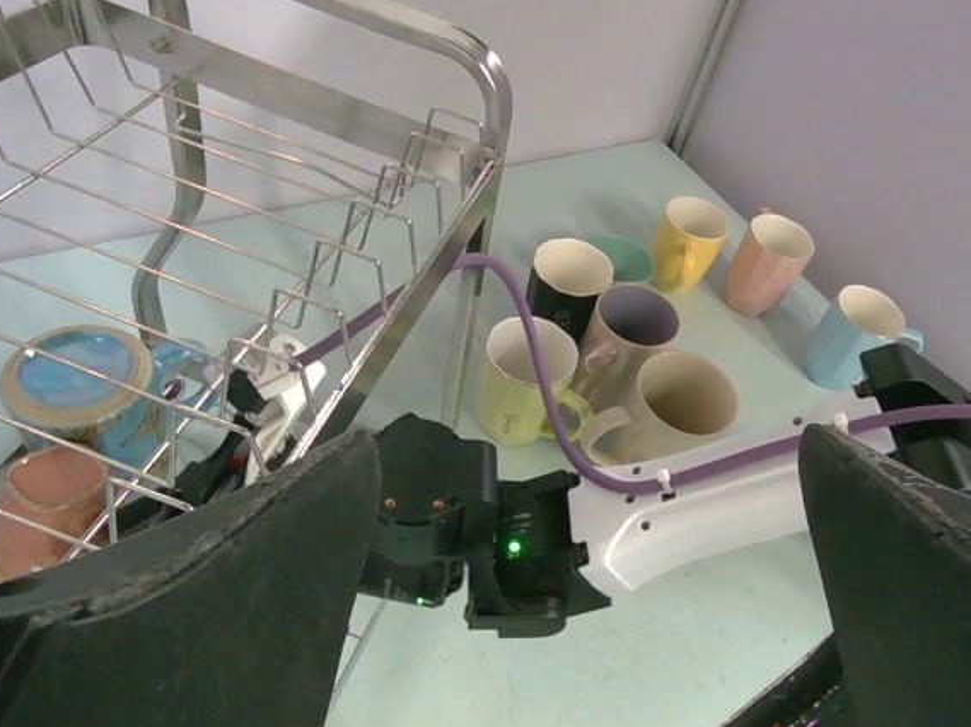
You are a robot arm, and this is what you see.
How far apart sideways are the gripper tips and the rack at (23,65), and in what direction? Left: 27.6 centimeters.
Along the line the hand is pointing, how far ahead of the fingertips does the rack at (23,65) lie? 25.4 centimeters.
